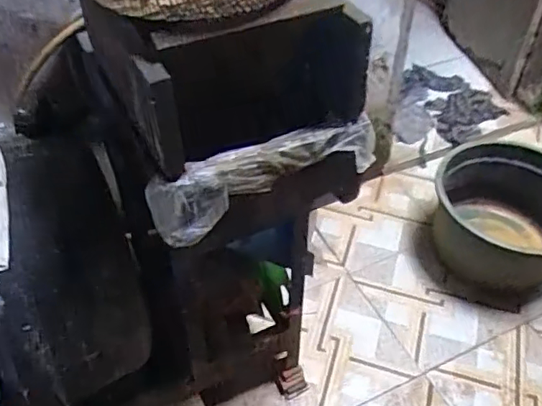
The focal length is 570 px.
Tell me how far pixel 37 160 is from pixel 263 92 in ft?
1.498

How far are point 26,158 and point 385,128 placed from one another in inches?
57.35

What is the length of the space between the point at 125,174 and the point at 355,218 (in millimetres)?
1142

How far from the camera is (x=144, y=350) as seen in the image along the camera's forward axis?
1119 mm

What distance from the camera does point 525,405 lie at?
5.309ft

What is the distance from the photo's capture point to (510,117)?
242.3cm

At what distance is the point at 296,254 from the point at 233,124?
0.335 meters

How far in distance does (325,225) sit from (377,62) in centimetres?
57.1

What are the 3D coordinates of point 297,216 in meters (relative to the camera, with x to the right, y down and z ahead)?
(0.052, 0.027, 1.140)

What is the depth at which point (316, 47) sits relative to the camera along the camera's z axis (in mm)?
899

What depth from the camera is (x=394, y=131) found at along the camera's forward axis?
87.63 inches

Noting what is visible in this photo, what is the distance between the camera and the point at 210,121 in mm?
1099

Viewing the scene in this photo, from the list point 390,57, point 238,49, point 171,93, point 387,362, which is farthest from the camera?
point 390,57

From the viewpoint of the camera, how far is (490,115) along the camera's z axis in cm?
242.0

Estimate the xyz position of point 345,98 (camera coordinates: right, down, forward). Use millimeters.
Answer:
(130, -184, 1019)

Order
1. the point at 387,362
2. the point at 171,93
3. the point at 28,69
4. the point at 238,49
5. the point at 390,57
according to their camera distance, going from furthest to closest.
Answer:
the point at 390,57 → the point at 387,362 → the point at 28,69 → the point at 171,93 → the point at 238,49

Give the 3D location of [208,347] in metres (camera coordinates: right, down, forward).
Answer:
(-0.158, 0.368, 1.444)

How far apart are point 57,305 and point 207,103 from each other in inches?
18.36

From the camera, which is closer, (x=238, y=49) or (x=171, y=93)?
(x=238, y=49)

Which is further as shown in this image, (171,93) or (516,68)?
(516,68)

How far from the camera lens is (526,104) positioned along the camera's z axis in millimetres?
2419

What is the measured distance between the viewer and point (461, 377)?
1.673m
